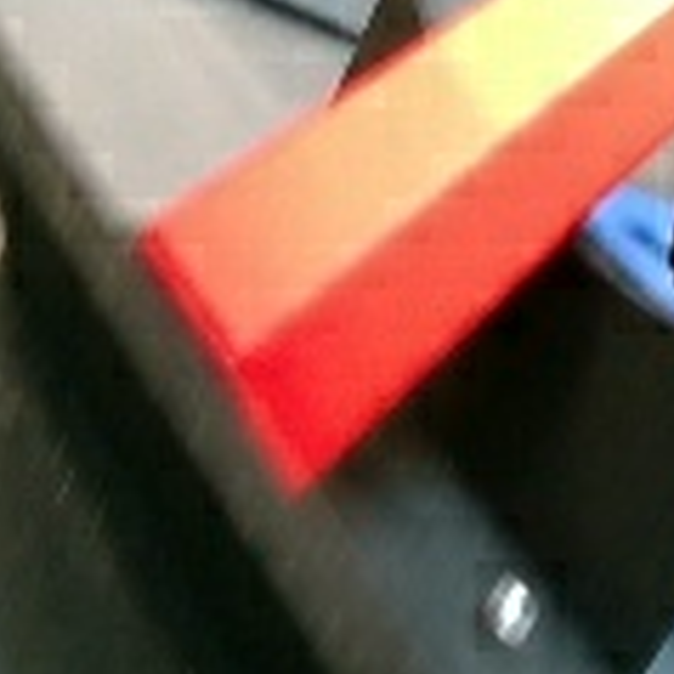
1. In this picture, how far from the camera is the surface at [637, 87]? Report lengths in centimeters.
About 16.5 cm.
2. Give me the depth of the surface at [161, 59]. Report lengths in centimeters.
About 28.9 cm.
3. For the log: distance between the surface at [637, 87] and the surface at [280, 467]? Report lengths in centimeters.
About 9.8 cm.
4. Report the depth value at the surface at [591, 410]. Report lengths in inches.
About 7.2 in.
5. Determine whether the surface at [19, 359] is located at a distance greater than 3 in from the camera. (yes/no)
Yes.
